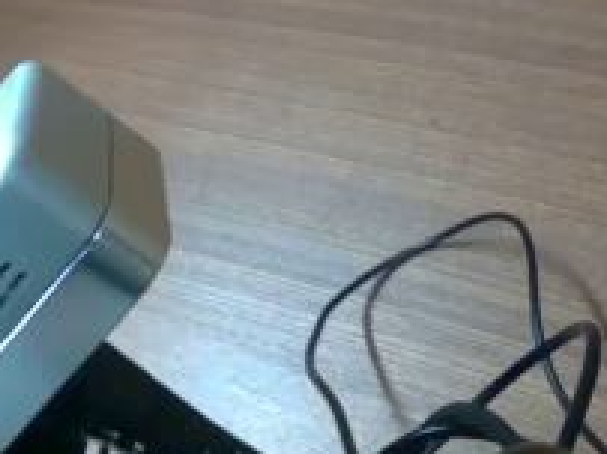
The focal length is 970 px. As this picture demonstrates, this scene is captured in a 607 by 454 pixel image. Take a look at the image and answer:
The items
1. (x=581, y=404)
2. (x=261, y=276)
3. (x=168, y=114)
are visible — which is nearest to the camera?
(x=581, y=404)

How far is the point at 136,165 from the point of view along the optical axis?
5.37 inches

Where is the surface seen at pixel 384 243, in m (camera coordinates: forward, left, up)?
(0.445, -0.038, -0.008)

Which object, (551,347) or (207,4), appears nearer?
(551,347)

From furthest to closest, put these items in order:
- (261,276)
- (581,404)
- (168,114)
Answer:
(168,114) > (261,276) > (581,404)

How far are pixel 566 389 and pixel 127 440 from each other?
0.228m

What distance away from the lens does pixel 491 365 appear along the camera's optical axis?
39.5 cm

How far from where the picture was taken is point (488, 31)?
486 millimetres

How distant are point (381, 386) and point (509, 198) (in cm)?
10.3

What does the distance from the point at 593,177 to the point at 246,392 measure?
0.180 m

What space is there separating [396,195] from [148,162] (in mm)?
322

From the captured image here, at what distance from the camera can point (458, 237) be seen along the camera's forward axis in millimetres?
432

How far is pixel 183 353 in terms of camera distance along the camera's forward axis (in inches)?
17.81

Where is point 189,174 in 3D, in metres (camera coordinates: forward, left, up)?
(0.508, 0.057, 0.026)

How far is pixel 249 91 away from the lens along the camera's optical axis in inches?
20.61

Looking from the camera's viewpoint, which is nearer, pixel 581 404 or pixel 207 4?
pixel 581 404

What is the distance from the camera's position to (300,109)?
0.505m

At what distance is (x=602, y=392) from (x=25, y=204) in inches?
12.07

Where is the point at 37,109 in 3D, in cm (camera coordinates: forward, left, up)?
(12.6, 3.3, 1.5)

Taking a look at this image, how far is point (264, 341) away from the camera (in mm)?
440

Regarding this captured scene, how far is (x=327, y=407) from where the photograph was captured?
41.2 cm
